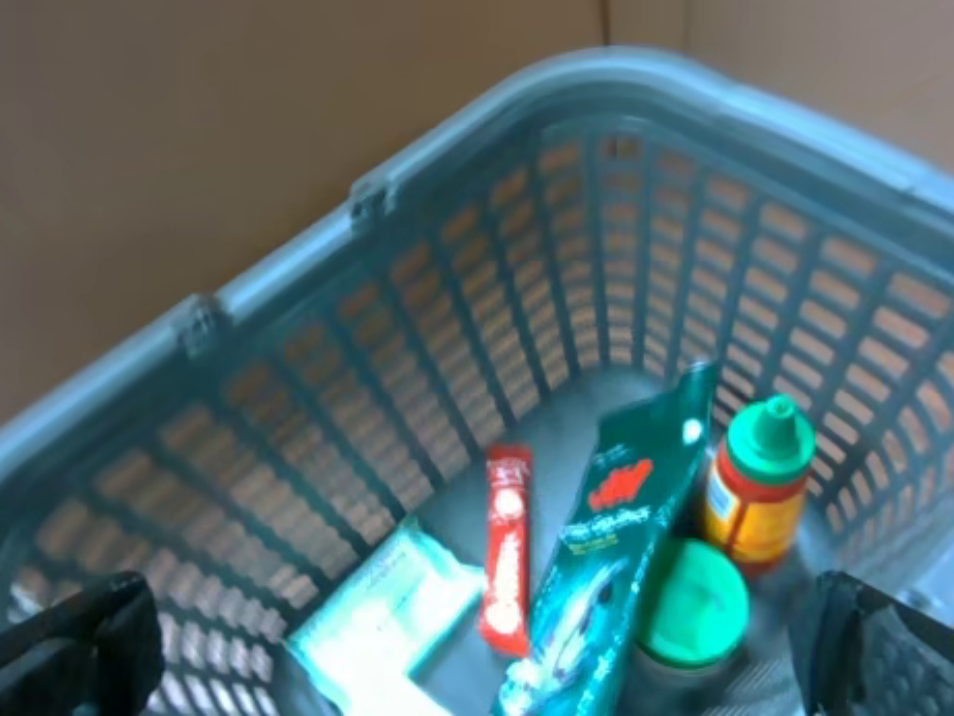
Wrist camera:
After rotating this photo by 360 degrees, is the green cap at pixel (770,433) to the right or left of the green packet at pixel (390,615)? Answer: Right
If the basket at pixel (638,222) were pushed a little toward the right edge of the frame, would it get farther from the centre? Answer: Yes
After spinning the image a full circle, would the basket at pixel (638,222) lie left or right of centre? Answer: Right
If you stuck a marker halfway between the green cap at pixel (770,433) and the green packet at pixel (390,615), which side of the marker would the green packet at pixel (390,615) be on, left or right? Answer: Left
